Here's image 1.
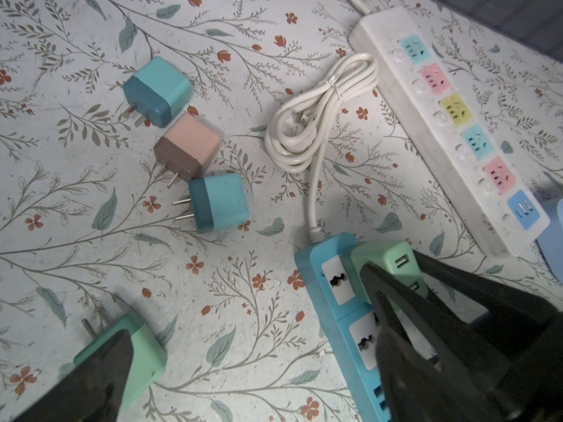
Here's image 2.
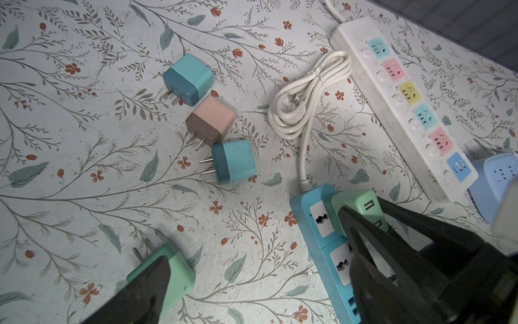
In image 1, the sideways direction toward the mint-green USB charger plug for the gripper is right.
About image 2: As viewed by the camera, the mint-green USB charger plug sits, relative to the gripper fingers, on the right.
